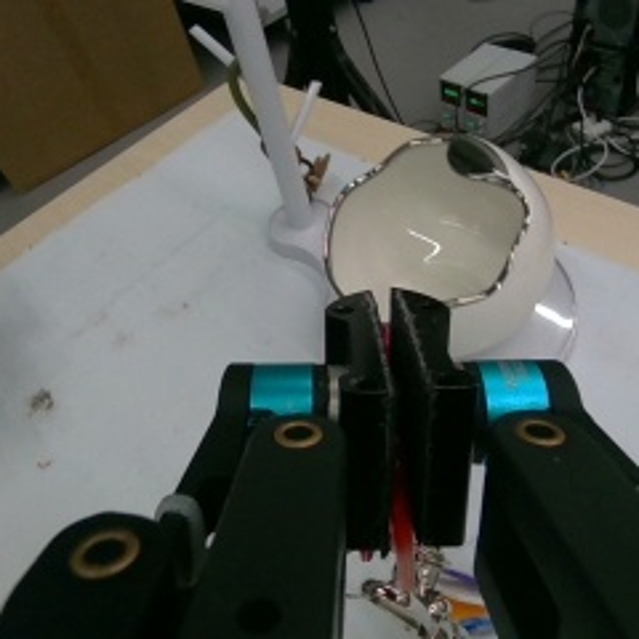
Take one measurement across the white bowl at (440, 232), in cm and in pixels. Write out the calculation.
Actual size ≈ 13.6 cm
Edges: (347, 187), (545, 286)
Size in pixels = sqrt((545 - 347)^2 + (286 - 187)^2) = 221 px
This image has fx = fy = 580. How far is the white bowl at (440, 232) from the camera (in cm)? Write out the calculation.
Depth = focal length * actual size / size in pixels = 580 * 13.6 / 221 = 35.7 cm
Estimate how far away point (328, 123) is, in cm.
61.2
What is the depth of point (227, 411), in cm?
8.4
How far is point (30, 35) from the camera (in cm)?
163.6
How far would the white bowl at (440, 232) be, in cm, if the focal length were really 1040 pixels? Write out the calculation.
Depth = focal length * actual size / size in pixels = 1040 * 13.6 / 221 = 64.0 cm
